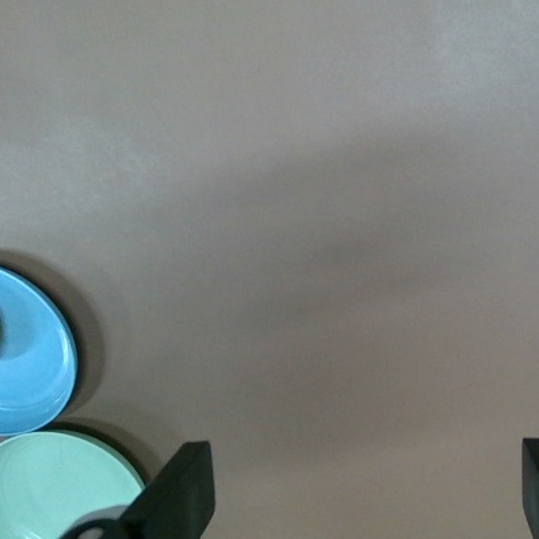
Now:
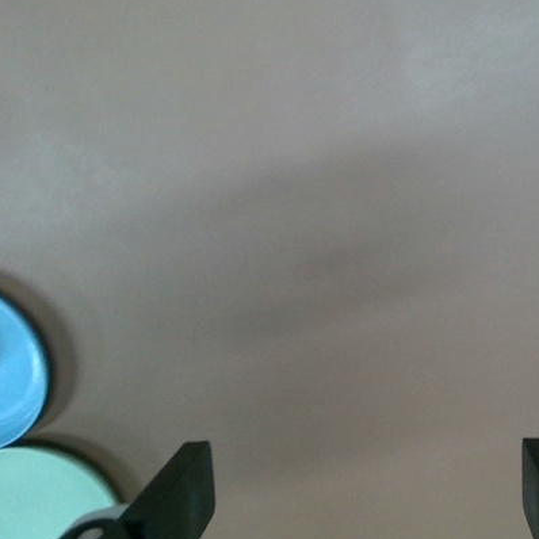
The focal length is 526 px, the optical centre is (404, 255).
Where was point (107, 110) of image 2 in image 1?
[134, 95]
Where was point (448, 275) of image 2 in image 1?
[480, 267]
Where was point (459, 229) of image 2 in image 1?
[492, 219]
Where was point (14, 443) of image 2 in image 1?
[45, 426]
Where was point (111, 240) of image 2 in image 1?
[138, 227]
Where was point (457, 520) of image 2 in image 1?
[483, 515]
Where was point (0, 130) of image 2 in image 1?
[29, 115]
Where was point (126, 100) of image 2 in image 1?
[153, 85]
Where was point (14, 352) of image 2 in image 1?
[45, 337]
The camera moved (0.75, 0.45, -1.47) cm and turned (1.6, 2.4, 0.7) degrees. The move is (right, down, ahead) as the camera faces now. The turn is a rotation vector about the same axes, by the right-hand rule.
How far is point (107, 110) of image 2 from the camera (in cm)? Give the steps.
Match in image 1: (134, 95)
Lens distortion: small
With the camera's turn undone = (134, 95) rotated by (-1.6, -2.4, -0.7) degrees = (106, 111)
Disparity in x = 106 − 107 = -1 px, too small to triangulate
Estimated depth ≈ 49.2 cm
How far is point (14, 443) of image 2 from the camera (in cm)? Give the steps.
Match in image 1: (45, 426)
Lens distortion: too large to triangulate
Estimated depth ≈ 57.7 cm
